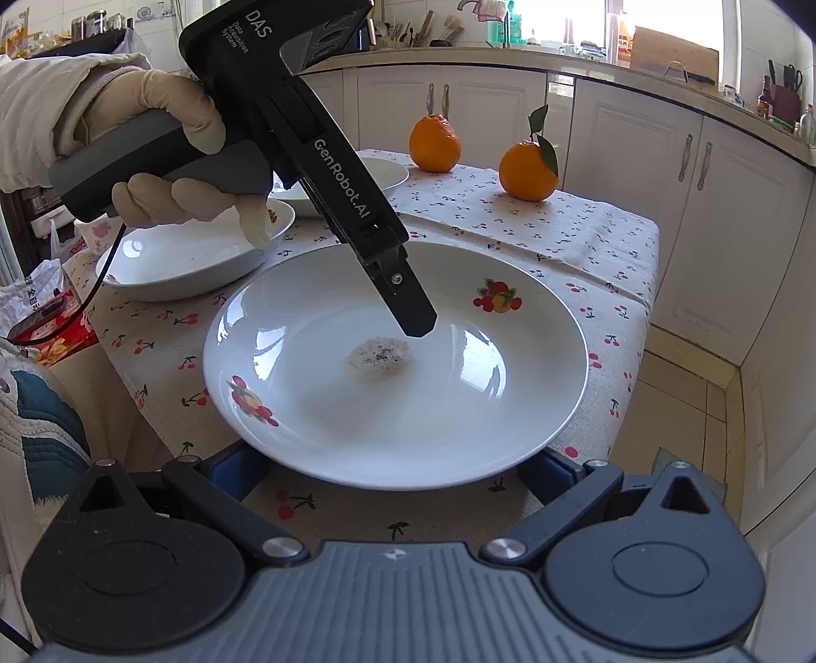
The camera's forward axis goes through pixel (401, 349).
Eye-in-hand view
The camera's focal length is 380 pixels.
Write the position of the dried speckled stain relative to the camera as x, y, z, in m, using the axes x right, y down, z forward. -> (-0.009, 0.005, 0.197)
